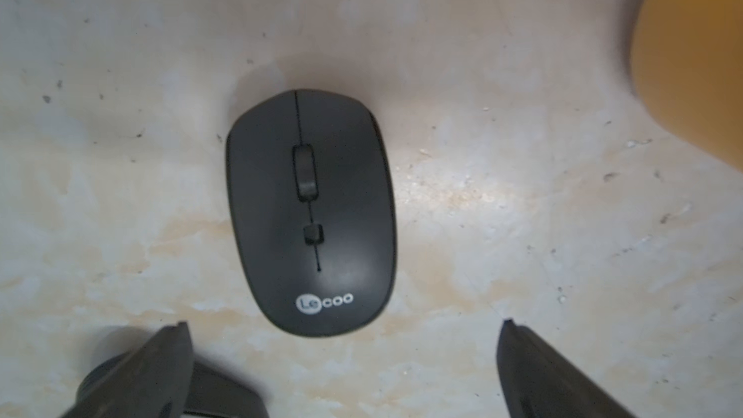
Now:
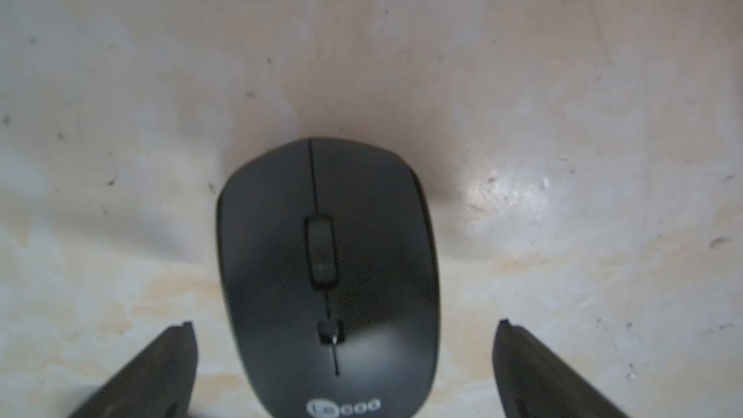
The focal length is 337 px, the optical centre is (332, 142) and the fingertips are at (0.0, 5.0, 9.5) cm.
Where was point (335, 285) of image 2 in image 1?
[316, 197]
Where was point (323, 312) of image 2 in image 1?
[307, 219]
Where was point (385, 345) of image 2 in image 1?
[353, 245]
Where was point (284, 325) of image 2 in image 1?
[278, 231]
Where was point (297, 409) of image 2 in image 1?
[289, 306]
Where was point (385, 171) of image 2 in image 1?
[351, 112]
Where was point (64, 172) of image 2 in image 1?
[102, 127]
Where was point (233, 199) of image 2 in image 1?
[238, 137]
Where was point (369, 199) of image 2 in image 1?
[339, 134]
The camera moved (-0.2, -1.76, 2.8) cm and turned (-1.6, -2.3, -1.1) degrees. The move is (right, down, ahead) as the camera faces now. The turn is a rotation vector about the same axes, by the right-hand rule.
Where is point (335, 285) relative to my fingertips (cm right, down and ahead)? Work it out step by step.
In image 1: (316, 197)
Lens distortion: small
With the camera's turn undone = (316, 197) rotated by (1.6, 2.3, 1.1) degrees = (329, 187)
Disparity in y = 187 − 285 = -98 px
Pixels from centre = 187 − 142 = 45 px
Depth = (focal length × move down − pixels from centre × move ahead) / disparity = (337 × (-1.76) − 45 × 2.8) / (-98) = (-593.12 − 126) / (-98) = -719.12 / (-98) = 7.3 cm
Right of the camera ≈ 0.1 cm
Down from the camera ≈ 2.9 cm
Offset = (right, down, depth) − fingertips = (0.1, 2.9, 7.3) − (0.0, 5.0, 9.5) = (0.1, -2.1, -2.2) cm
Would closing now pinch that exact spot? no
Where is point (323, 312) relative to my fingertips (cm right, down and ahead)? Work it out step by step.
In image 1: (307, 219)
Lens distortion: small
With the camera's turn undone = (307, 219) rotated by (1.6, 2.3, 1.1) degrees = (319, 209)
Disparity in y = 209 − 312 = -103 px
Pixels from centre = 209 − 142 = 67 px
Depth = (focal length × move down − pixels from centre × move ahead) / disparity = (337 × (-1.76) − 67 × 2.8) / (-103) = (-593.12 − 187.6) / (-103) = -780.72 / (-103) = 7.6 cm
Right of the camera ≈ -0.2 cm
Down from the camera ≈ 3.6 cm
Offset = (right, down, depth) − fingertips = (-0.2, 3.6, 7.6) − (0.0, 5.0, 9.5) = (-0.2, -1.4, -1.9) cm
Would closing now pinch that exact spot? no
